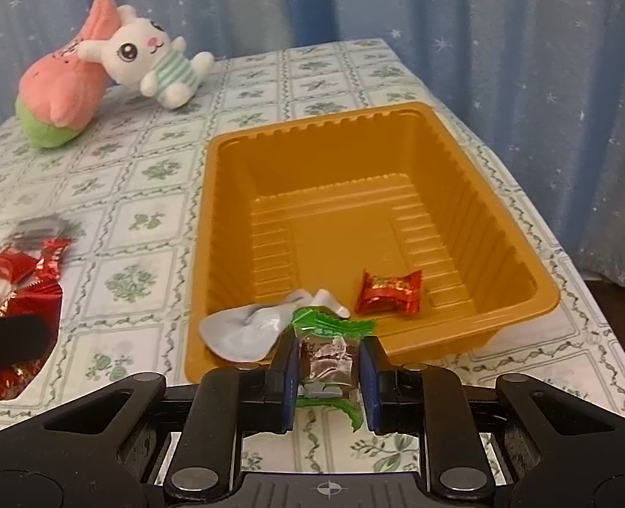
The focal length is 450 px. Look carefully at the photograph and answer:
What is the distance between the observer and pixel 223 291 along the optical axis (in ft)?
0.993

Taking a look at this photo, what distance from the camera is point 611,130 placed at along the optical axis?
0.870m

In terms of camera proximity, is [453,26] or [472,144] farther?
[453,26]

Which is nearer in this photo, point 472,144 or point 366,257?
point 366,257

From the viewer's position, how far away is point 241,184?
429 mm

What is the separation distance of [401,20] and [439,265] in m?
0.616

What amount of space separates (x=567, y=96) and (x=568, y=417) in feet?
2.916

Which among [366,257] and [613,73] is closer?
[366,257]

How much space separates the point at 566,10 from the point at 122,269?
0.819 m

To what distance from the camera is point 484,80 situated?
2.732 feet

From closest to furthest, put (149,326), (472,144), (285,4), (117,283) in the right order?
(149,326) → (117,283) → (472,144) → (285,4)

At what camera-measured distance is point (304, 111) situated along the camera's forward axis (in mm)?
569

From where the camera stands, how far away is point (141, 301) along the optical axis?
1.208 ft

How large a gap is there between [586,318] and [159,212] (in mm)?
402

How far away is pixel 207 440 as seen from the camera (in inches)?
2.71

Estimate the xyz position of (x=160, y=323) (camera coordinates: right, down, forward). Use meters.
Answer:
(-0.120, 0.056, 0.348)

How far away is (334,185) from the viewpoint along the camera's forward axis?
0.447 m

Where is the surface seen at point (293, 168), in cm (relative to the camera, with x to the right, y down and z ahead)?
(-1.9, -8.2, 43.7)

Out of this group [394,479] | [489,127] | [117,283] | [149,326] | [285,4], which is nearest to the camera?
[394,479]

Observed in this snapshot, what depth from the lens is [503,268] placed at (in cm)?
28.0

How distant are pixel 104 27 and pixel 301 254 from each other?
1.587 ft

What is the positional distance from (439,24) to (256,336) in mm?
786

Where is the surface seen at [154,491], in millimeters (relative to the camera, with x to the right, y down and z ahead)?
(-23, 34, 57)
